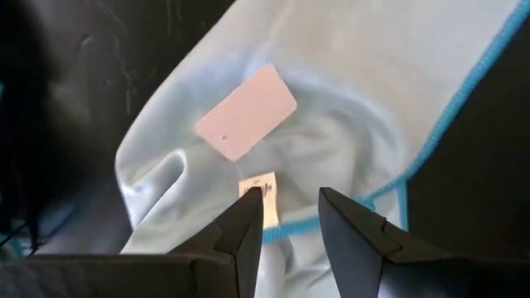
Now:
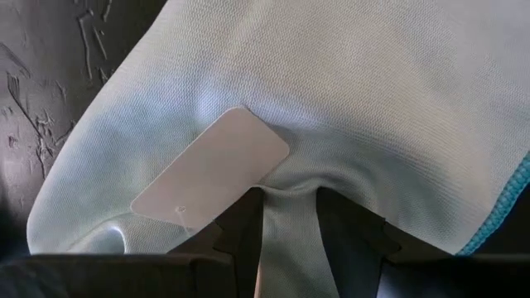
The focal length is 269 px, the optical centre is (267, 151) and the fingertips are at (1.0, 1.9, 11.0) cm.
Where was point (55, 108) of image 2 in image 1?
[140, 61]
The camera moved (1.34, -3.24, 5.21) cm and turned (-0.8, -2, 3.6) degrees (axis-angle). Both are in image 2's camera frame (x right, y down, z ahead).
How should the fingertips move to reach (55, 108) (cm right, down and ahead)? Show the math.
In image 1: (140, 61)
Lens distortion: small
With the camera's turn undone = (140, 61) rotated by (0.8, 2, -3.6) degrees = (145, 66)
Shift in x = 145 − 55 = 90 px
Pixels from centre = 145 − 267 = -122 px
Depth = (focal length × move right − pixels from centre × move ahead) ÷ shift = (269 × 1.34 − (-122) × 5.21) ÷ 90 = (360.46 − (-635.62)) ÷ 90 = 996.08 ÷ 90 = 11.1 cm
Right of the camera = (x − centre x) × depth ÷ focal length = (55 − 267) × 11.1 ÷ 269 = -8.7 cm
Down from the camera = (y − centre y) × depth ÷ focal length = (108 − 151) × 11.1 ÷ 269 = -1.8 cm
From the fingertips = (right, down, depth) − fingertips = (-8.7, -1.8, 11.1) − (1.0, 1.9, 11.0) = (-9.7, -3.7, 0.1) cm
Between the fingers? no
